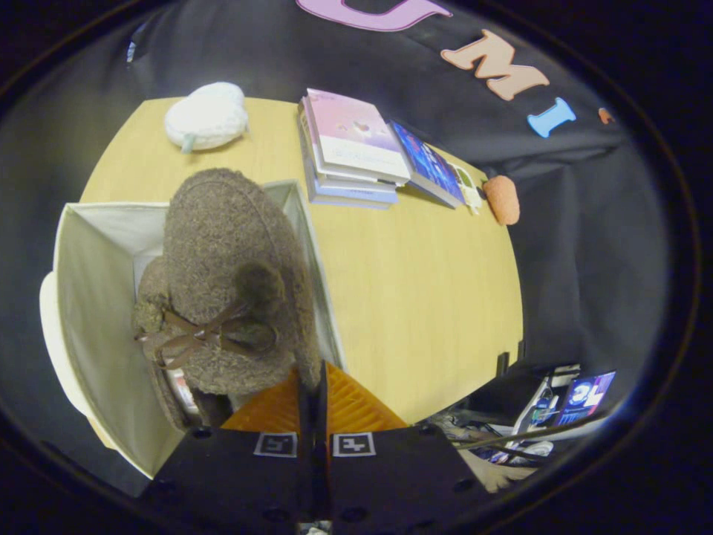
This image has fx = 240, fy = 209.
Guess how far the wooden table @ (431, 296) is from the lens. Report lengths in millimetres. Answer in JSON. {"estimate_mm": 455}
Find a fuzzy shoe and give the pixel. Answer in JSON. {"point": [229, 282]}
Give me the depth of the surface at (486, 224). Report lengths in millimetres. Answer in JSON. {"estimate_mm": 699}
